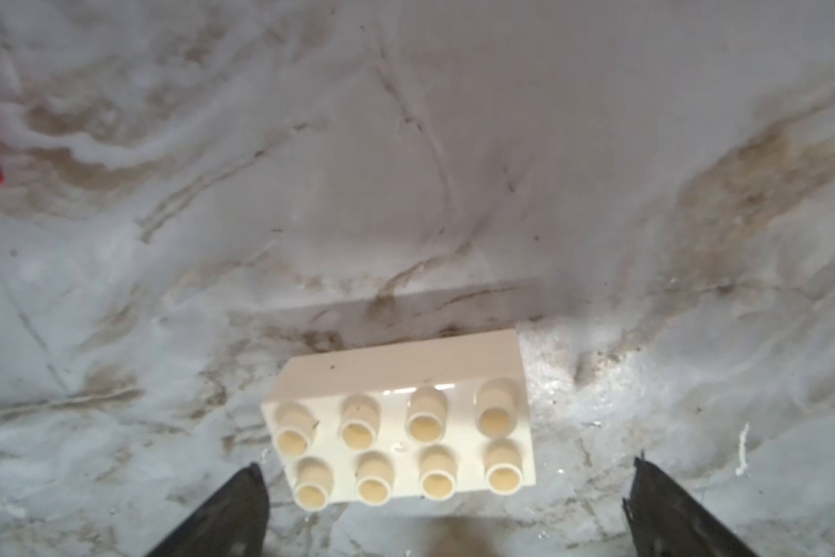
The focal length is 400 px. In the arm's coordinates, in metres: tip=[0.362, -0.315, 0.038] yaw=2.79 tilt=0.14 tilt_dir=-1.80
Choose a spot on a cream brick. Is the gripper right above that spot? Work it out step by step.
Cream brick: pixel (399, 425)
Spot straight below the gripper: (448, 476)
Error right in the picture ≈ -0.012 m
Error up in the picture ≈ 0.013 m
Picture right, in the arm's axes = (cos(yaw), sin(yaw)) = (cos(2.79), sin(2.79)) = (-0.939, 0.344)
Picture up, in the arm's axes = (-sin(yaw), cos(yaw)) = (-0.344, -0.939)
Move = error right × picture right + error up × picture up = -0.012 × (-0.939, 0.344) + 0.013 × (-0.344, -0.939) = (0.007, -0.016) m
Goal = tip + move = (0.362, -0.315) + (0.007, -0.016) = (0.369, -0.331) m
Distance to move = √(0.007² + (-0.016)²) = 0.017 m
Lined up (within 0.02 m)? 0.017 < 0.02, so yes
